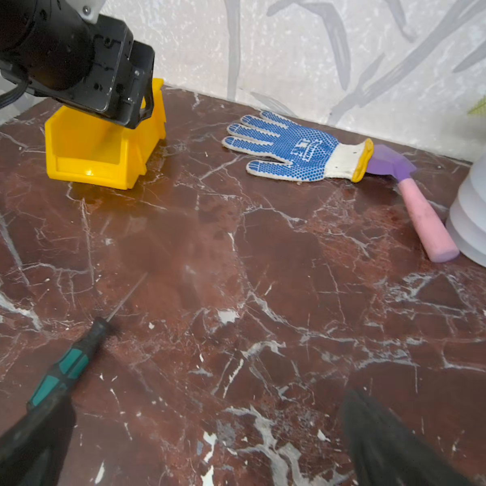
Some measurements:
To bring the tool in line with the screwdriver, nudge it left.
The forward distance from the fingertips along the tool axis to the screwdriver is 100 millimeters.
